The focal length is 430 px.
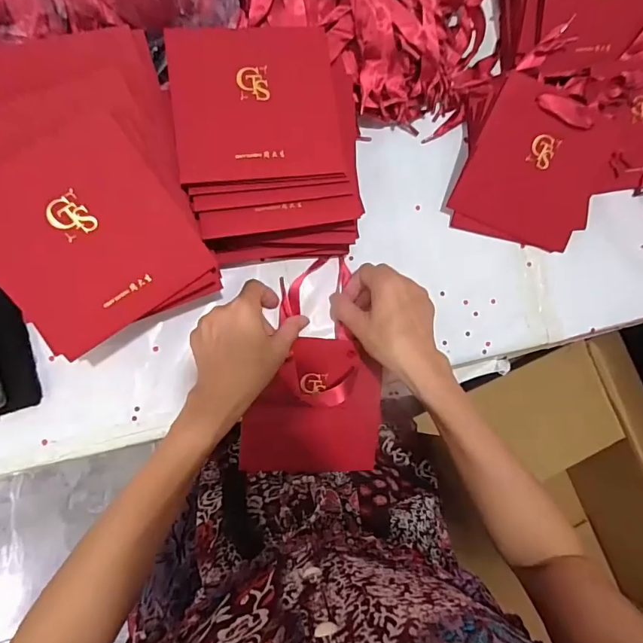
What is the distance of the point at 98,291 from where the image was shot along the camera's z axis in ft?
1.144

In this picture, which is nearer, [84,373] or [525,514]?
[525,514]

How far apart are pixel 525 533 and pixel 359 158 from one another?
0.409 meters

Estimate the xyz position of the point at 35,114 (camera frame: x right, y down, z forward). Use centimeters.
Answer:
(-20.7, -15.0, 32.8)

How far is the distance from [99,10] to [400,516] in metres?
0.530

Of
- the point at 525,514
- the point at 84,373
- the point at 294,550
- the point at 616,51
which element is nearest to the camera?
the point at 294,550

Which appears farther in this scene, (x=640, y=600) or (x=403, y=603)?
(x=640, y=600)

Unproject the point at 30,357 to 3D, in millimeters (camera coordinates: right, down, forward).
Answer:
(-276, 34, 421)

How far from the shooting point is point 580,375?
0.729 m

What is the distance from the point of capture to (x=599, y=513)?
2.726ft

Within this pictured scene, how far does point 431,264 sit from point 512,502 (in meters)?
0.254

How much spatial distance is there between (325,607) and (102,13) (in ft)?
1.522

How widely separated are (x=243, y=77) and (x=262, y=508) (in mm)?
408

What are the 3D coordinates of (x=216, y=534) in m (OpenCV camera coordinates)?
(-0.104, 0.212, 0.430)

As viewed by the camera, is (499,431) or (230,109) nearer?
(230,109)

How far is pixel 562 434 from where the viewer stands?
753 millimetres

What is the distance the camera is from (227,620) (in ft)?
0.903

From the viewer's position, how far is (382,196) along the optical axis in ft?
1.593

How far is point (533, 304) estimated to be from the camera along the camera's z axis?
490mm

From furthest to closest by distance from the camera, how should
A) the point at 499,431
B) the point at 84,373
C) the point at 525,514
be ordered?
the point at 499,431
the point at 84,373
the point at 525,514

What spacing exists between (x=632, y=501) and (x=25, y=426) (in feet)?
3.004

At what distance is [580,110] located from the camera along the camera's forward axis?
43.8 centimetres

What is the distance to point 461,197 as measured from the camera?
47.8 cm
